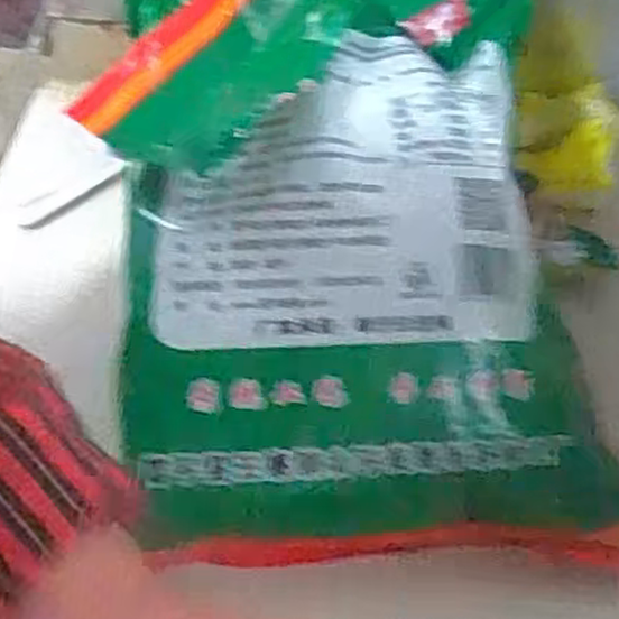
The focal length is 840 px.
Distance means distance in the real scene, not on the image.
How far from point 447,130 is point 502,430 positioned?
149mm

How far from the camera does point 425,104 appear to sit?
425 mm

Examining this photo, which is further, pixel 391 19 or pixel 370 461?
pixel 391 19

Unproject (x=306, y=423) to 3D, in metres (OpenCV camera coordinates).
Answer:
(-0.001, 0.051, 0.390)

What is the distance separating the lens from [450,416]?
0.39 m

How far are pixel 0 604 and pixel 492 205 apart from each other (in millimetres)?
267

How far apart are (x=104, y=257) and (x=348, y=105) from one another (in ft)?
0.67

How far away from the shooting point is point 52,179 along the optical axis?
0.56 meters

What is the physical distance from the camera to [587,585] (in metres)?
0.41

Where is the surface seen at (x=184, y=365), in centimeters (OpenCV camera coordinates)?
(-5.6, 2.4, 39.2)

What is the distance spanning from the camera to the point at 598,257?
502 mm

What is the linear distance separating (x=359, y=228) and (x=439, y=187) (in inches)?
1.78

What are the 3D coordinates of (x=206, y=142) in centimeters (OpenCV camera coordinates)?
(-5.1, -8.3, 41.6)

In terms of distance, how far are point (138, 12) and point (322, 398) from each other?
24.8 cm

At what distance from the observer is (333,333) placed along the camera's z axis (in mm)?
393

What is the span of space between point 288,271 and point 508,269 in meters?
0.11

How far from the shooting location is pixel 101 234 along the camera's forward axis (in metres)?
0.55

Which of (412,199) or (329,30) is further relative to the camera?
(329,30)

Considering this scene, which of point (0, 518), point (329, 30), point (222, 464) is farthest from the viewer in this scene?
point (329, 30)

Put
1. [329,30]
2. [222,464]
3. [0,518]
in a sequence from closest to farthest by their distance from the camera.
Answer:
[0,518] → [222,464] → [329,30]

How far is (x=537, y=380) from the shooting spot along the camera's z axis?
406mm

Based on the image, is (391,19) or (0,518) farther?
(391,19)

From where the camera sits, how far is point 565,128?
0.53 m
